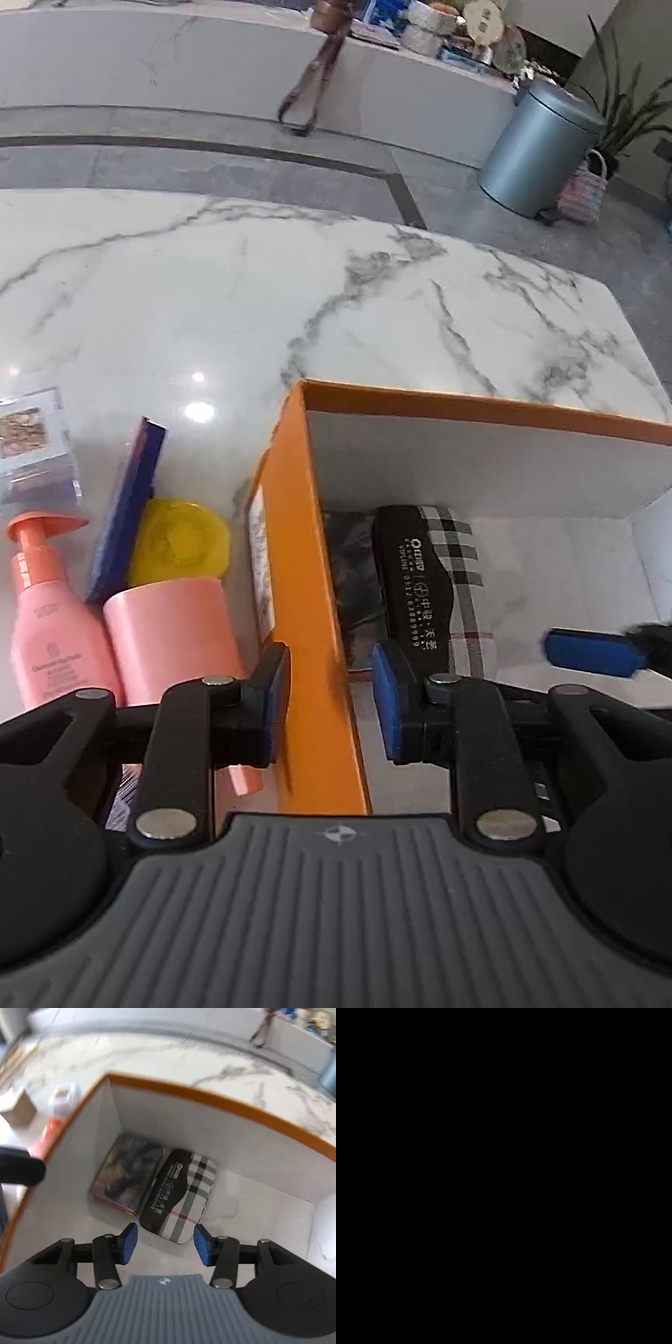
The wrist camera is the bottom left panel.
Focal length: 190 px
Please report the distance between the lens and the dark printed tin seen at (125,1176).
Maybe 210 millimetres.
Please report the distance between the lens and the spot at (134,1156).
Maybe 220 millimetres.
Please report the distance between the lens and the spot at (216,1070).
Maybe 323 millimetres.
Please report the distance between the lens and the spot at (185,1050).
Maybe 359 millimetres.
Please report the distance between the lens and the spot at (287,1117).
Maybe 274 millimetres.
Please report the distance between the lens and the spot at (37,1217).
Maybe 137 millimetres.
